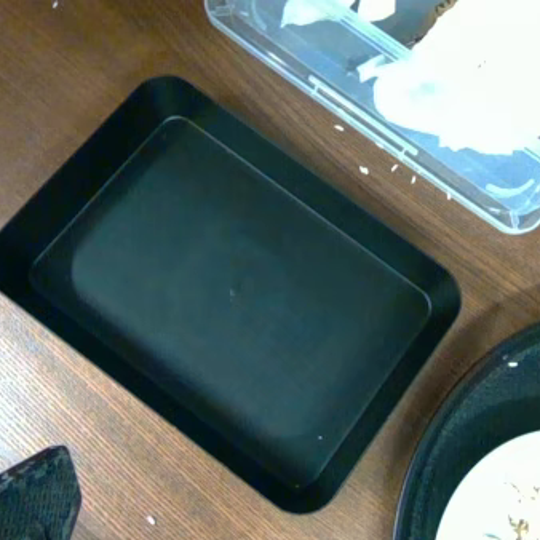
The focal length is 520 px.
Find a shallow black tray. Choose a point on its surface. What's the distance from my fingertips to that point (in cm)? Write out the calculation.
Where the fingertips would meet: at (328, 472), depth ≈ 9.5 cm
Shallow black tray: at (259, 310), depth ≈ 37.4 cm
Ahead = object depth − fingertip depth = 37.4 − 9.5 = 27.9 cm
Right of the fingertips ≈ -5.2 cm
Down from the fingertips ≈ -1.8 cm
Straight-line distance = √(ahead² + right² + down²) = √(27.9² + (-5.2)² + (-1.8)²) = 28.4 cm
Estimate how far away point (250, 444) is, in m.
0.354
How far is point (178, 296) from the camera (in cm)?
37.1
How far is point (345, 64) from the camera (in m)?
0.384
